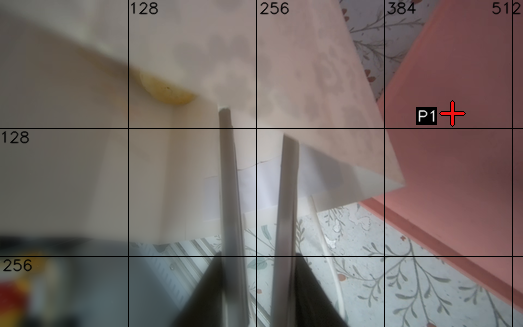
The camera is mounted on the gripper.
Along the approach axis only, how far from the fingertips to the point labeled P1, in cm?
7.9
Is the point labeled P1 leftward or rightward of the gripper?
right
